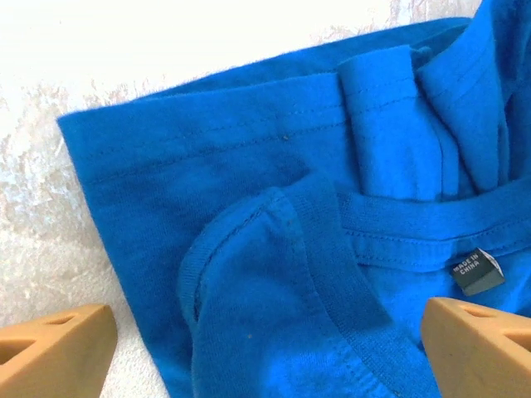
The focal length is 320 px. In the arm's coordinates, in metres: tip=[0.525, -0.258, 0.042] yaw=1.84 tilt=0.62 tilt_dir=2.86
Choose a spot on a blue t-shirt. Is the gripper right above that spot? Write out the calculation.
Blue t-shirt: pixel (286, 202)
Spot straight below the gripper: (261, 312)
Gap right in the picture: about 0.009 m
Gap up in the picture: about 0.033 m
Picture right, in the arm's axes = (cos(yaw), sin(yaw)) = (cos(1.84), sin(1.84)) = (-0.266, 0.964)
Picture up, in the arm's axes = (-sin(yaw), cos(yaw)) = (-0.964, -0.266)
Move = gap right * picture right + gap up * picture up = 0.009 * (-0.266, 0.964) + 0.033 * (-0.964, -0.266) = (-0.034, 0.000) m
New position = tip + move = (0.525, -0.258) + (-0.034, 0.000) = (0.491, -0.258) m
Length of the move = sqrt((-0.034)^2 + 0.000^2) = 0.034 m
Lined up (within 0.02 m)? 0.034 >= 0.02, so no
